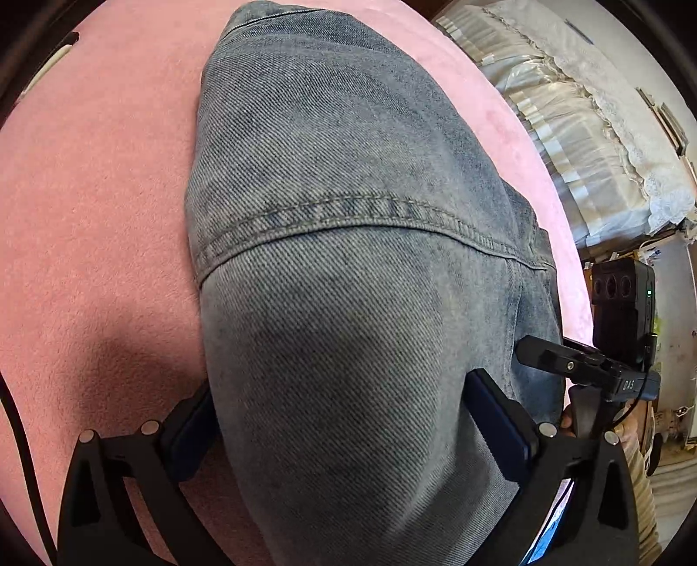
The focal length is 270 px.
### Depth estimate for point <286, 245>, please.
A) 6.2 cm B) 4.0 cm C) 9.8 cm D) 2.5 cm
A

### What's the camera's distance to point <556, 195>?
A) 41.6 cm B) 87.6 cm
A

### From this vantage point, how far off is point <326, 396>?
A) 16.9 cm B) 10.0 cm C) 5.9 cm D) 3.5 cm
C

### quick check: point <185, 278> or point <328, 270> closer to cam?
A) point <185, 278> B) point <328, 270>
B

